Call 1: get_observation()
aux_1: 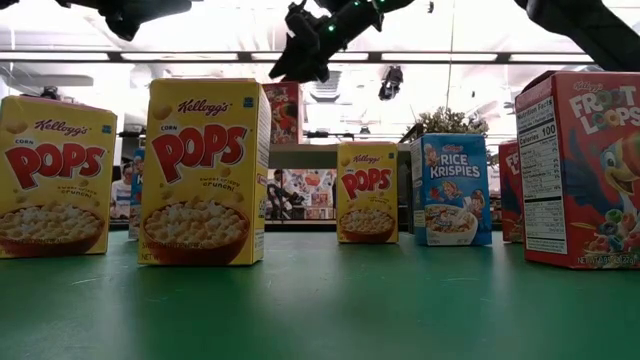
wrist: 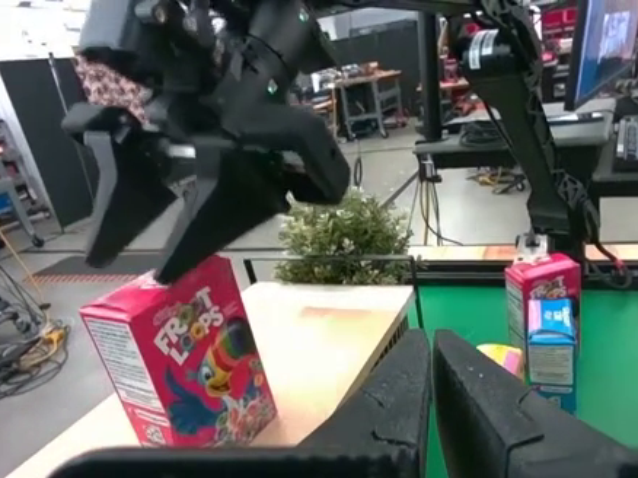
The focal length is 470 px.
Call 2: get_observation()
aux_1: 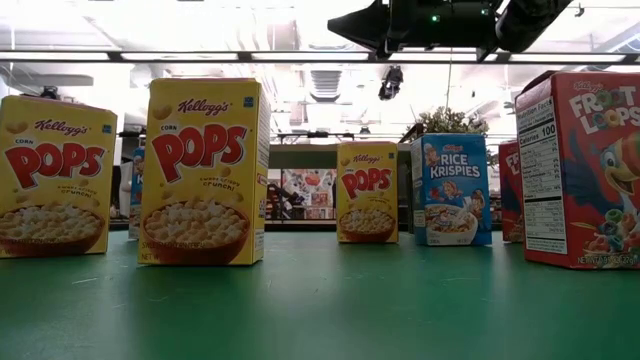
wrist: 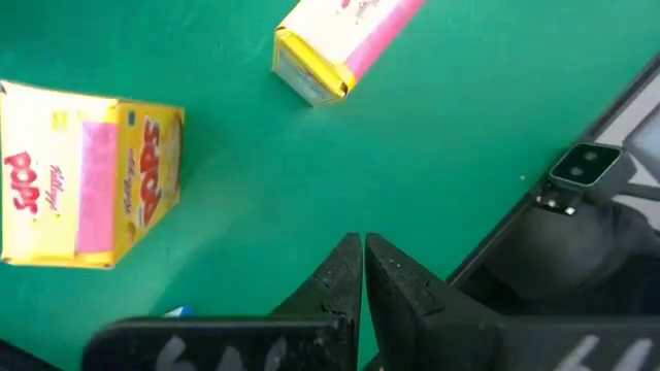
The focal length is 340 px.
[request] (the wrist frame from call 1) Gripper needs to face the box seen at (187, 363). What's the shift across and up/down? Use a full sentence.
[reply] Along its own axes, the gripper should go toward the box seen at (187, 363) by 12.5 cm to the left and 8.8 cm down.
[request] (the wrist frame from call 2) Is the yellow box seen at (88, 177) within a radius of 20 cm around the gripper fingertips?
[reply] yes
